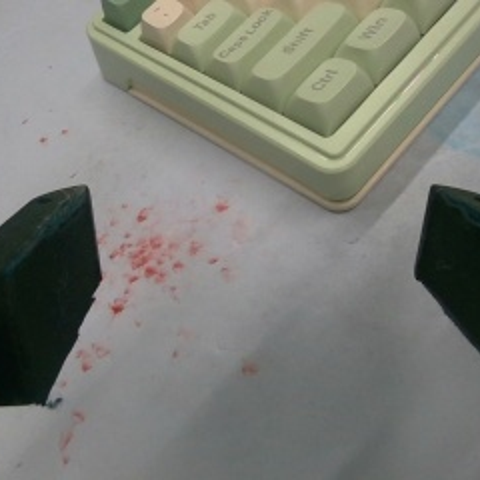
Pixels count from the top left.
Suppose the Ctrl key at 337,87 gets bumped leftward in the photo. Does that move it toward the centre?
Yes
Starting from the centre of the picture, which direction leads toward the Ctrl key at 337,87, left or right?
Right
